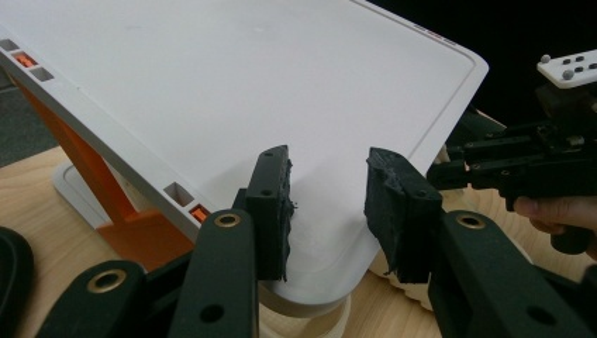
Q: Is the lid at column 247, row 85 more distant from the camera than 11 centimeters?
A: yep
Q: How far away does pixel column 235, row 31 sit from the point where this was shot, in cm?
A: 19 centimeters, roughly.
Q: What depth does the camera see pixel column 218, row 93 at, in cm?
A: 15 centimeters, roughly.
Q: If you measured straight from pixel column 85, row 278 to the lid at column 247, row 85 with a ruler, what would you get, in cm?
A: Roughly 12 centimeters in a straight line.
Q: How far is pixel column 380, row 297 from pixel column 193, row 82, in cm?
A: Approximately 24 centimeters.
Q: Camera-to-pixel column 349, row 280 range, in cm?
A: The camera is 9 centimeters from pixel column 349, row 280.
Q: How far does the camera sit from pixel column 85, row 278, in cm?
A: Roughly 5 centimeters from the viewpoint.
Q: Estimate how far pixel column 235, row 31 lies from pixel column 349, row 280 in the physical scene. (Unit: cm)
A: roughly 16 centimeters
